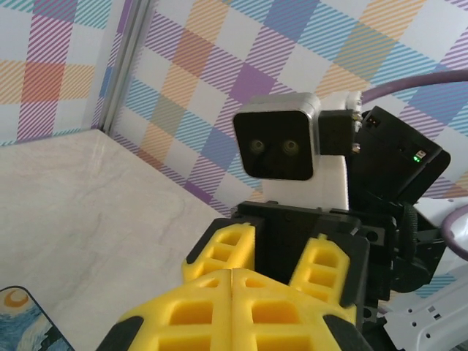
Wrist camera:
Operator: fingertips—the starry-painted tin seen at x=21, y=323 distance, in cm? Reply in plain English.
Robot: That's about 29.4 cm.
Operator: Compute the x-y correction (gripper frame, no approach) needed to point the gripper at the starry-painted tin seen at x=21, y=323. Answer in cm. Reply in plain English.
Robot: Shift 20.3 cm to the left and 17.8 cm down.
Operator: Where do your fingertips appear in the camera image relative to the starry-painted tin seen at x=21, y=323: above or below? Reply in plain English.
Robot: In the camera image, the fingertips are above the starry-painted tin seen at x=21, y=323.
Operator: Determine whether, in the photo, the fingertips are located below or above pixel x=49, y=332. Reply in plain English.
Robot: The fingertips appear above pixel x=49, y=332 in the photo.
